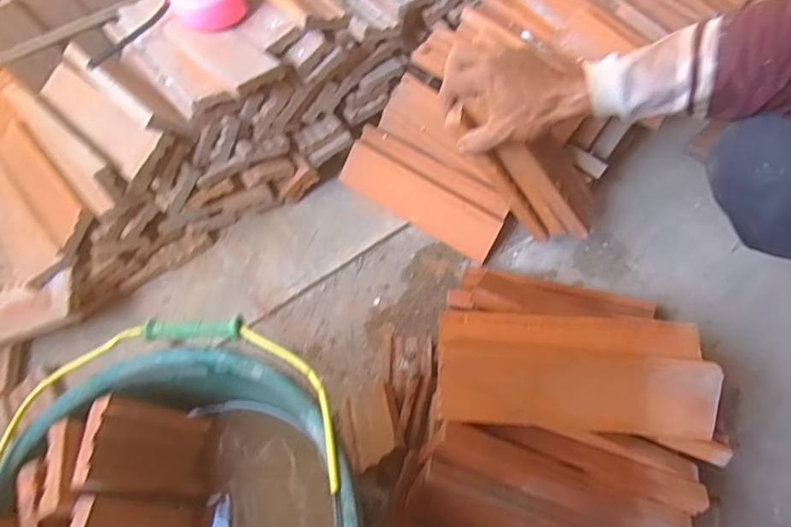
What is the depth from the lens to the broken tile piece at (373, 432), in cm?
56.9
